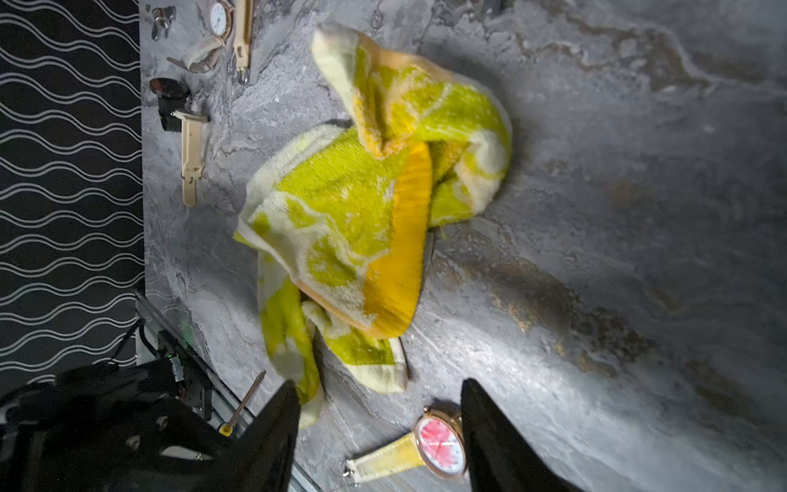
lateral and vertical end effector move to the crumpled yellow cloth at column 362, row 204 (m):
0.012 left; 0.036 up
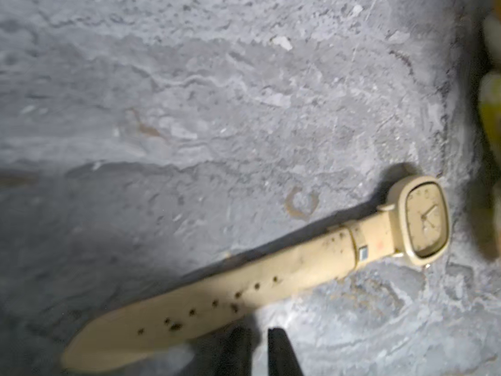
lateral and vertical end effector move to the strap (m):
0.016 left; 0.012 up
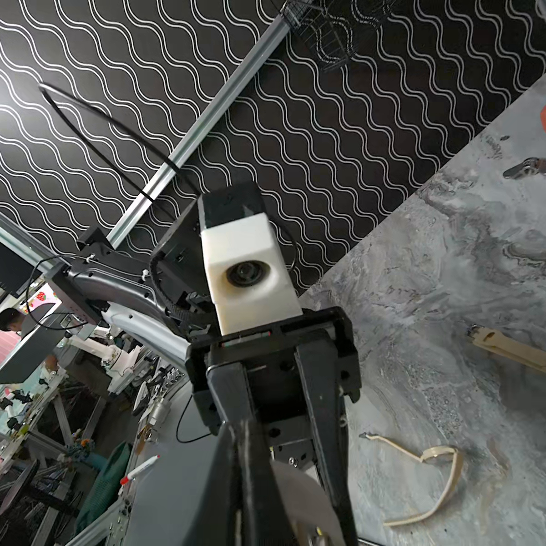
lateral and vertical end effector move to the loose tan strap at column 452, row 477 (m):
0.192 right; 0.197 down
